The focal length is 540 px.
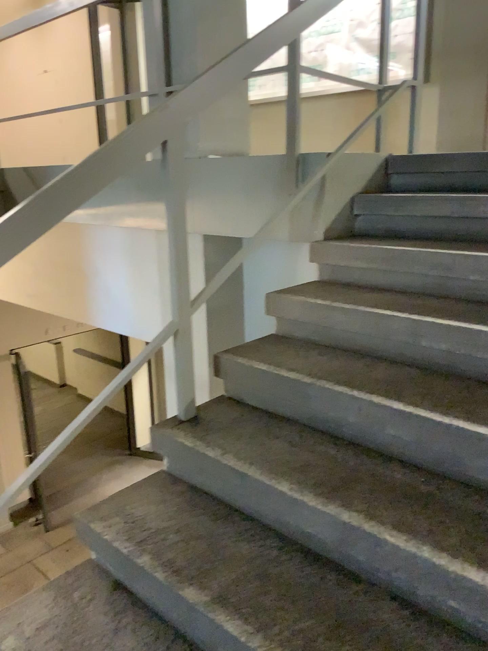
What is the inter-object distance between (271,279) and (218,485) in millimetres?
1497

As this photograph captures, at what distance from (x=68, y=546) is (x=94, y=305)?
2.60 meters

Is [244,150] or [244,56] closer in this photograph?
[244,56]

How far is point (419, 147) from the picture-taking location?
2547 mm

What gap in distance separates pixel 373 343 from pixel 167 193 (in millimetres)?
803

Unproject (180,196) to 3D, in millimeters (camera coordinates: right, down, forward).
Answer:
(-185, -362, 1597)

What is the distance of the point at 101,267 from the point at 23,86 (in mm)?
1307

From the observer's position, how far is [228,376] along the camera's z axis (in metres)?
1.82

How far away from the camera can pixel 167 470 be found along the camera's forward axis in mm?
1695

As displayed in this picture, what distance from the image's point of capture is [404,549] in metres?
1.13

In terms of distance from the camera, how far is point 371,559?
3.93 ft

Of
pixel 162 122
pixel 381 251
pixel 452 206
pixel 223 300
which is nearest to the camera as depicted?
pixel 162 122

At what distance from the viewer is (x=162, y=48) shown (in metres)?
2.60

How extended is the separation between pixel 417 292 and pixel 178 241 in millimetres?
883

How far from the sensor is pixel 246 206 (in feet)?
8.03

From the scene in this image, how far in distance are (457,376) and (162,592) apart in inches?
38.8

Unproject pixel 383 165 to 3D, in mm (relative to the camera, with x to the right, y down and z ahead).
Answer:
(625, -679, 2398)

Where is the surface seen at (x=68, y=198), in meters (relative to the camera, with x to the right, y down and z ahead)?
(-0.42, -0.29, 1.29)

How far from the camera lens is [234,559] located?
1325 mm

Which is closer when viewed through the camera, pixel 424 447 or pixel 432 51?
pixel 424 447

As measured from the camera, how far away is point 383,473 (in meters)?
1.38

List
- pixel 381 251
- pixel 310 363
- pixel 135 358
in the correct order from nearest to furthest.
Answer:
pixel 135 358 < pixel 310 363 < pixel 381 251

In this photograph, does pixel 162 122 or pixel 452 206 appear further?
pixel 452 206
